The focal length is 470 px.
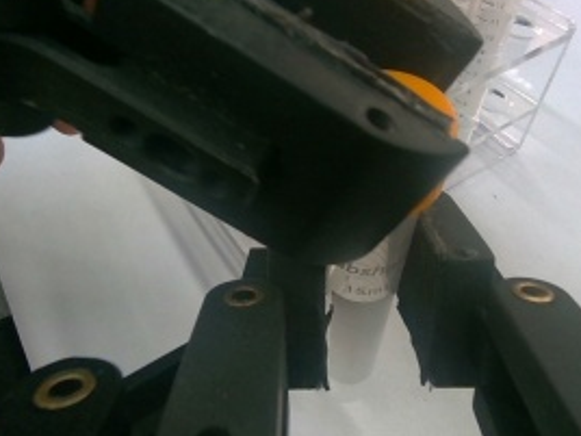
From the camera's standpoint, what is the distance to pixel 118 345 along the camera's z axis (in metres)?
0.188

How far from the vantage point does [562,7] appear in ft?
1.122

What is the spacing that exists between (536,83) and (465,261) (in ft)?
0.861

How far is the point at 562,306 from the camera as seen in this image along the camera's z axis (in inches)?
2.65

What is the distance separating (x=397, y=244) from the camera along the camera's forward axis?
0.085 m

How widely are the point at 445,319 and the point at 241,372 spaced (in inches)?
1.43

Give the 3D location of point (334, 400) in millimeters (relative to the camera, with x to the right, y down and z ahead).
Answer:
(17, 67, 170)

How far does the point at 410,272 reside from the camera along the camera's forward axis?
8.6 centimetres

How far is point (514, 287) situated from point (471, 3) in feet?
0.400

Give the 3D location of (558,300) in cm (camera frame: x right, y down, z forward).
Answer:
(4.1, 1.3, 6.9)

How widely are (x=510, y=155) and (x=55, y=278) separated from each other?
0.230 meters

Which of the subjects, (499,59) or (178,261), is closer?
(499,59)

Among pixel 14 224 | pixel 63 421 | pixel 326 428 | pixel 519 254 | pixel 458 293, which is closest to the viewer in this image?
pixel 63 421

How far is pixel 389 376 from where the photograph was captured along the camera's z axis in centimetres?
17.4

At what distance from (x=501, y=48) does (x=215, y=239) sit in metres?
0.146

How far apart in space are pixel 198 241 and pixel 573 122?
0.720 feet

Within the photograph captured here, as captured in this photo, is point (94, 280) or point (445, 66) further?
point (94, 280)

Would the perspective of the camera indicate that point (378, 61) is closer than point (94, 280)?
Yes

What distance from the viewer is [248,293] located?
0.074 meters

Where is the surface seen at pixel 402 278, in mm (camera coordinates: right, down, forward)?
(22, 12, 91)

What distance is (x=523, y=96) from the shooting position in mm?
280

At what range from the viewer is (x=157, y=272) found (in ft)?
0.686

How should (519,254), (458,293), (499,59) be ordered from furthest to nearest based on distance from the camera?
(519,254) → (499,59) → (458,293)
